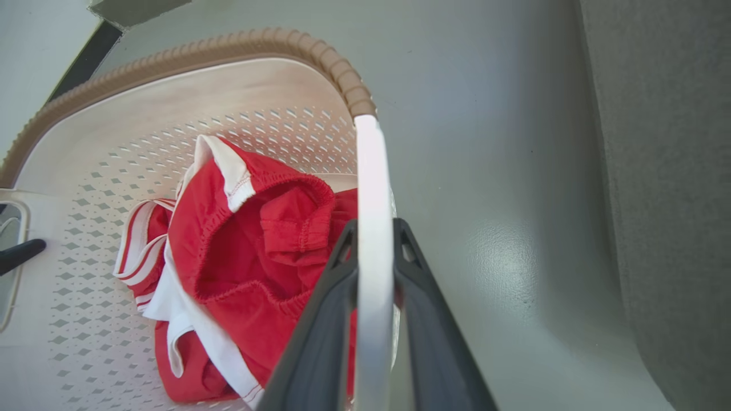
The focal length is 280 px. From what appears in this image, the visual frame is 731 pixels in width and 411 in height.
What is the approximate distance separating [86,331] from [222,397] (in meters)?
0.132

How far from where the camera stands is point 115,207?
0.849ft

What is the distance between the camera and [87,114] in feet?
0.640

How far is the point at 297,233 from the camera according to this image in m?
0.185

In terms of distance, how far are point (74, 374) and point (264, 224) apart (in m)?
0.198

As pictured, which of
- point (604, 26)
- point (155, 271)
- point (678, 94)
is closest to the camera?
point (678, 94)

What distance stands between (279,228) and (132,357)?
19.7cm

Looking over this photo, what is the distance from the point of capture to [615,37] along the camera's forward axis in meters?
0.175

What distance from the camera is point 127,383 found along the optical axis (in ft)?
0.709

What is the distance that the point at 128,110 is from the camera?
19.6cm

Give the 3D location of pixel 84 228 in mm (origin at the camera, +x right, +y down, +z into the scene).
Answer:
(-252, 23, 240)

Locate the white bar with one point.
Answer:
(372,188)

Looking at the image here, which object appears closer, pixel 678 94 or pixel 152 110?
pixel 678 94

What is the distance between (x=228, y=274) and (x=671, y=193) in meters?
0.272

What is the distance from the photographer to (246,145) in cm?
22.1

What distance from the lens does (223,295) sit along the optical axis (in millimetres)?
184

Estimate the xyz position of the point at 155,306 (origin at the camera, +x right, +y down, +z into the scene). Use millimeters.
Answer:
(-192, 94, 248)

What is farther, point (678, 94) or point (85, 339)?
point (85, 339)
